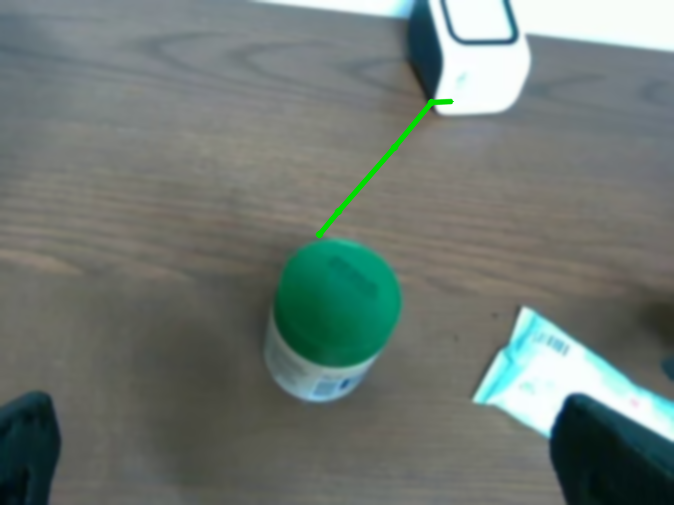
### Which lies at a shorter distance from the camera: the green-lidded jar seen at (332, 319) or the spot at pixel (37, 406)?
the spot at pixel (37, 406)

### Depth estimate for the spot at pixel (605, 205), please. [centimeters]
47.7 cm

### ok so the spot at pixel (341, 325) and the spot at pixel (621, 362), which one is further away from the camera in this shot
the spot at pixel (621, 362)

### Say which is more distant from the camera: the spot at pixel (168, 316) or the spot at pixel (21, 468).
the spot at pixel (168, 316)

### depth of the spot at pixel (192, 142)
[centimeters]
42.2 cm

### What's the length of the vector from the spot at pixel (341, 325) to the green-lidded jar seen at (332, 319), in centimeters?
0.6 cm

